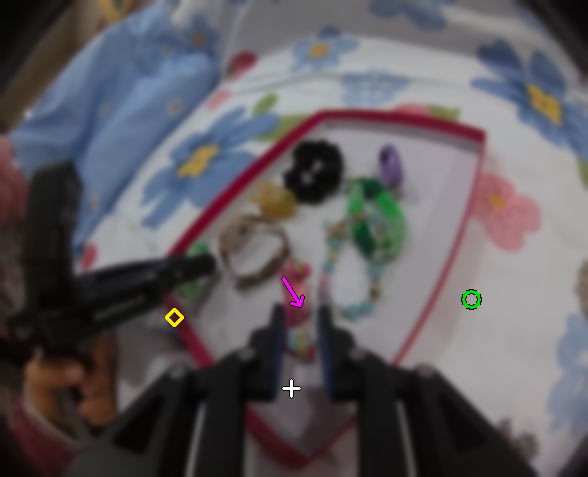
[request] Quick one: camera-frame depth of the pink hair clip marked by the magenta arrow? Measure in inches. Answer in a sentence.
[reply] From the viewpoint of this photo, the pink hair clip marked by the magenta arrow is 4.6 inches away.
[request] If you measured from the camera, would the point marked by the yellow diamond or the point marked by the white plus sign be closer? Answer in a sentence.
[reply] Measured from the camera, the closer of the point marked by the yellow diamond and the point marked by the white plus sign is the point marked by the white plus sign.
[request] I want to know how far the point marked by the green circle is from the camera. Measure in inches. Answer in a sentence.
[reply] From the lens, the point marked by the green circle is about 4.2 inches away.
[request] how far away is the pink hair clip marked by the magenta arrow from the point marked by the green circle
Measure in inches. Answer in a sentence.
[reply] A straight line from the point marked by the green circle to the pink hair clip marked by the magenta arrow would be 4.2 inches long.
